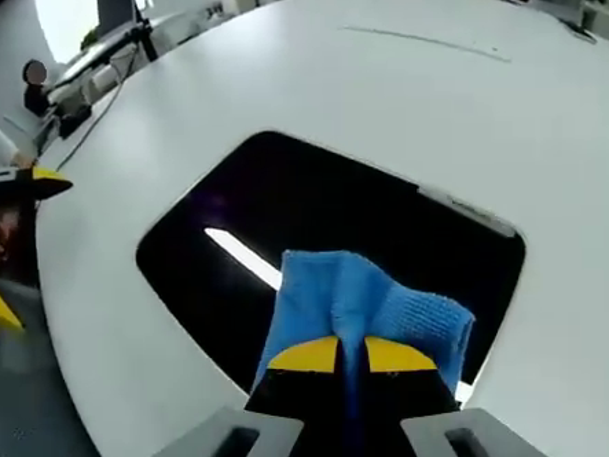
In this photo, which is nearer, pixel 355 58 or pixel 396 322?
pixel 396 322

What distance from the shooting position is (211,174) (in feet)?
0.745

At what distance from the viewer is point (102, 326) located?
0.170m

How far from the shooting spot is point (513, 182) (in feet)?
0.539

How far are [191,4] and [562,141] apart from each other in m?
5.337

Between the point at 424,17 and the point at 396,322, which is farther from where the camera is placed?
the point at 424,17

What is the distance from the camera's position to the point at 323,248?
16.4 centimetres

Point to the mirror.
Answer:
(334, 245)

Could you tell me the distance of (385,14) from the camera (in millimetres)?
441

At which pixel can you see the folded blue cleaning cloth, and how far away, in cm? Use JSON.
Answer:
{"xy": [362, 311], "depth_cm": 11.6}

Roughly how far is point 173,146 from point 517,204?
1.037 feet

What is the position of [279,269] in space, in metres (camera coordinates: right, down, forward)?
(-0.014, 0.023, 0.163)

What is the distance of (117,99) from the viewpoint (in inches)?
18.65

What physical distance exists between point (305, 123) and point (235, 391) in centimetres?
21.7

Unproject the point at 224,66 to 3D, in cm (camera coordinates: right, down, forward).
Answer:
(-13.3, -25.1, 39.5)

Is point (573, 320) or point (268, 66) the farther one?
point (268, 66)

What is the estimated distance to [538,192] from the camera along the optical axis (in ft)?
0.507

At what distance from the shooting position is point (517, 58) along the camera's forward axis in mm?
272

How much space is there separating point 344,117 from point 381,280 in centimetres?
17.0
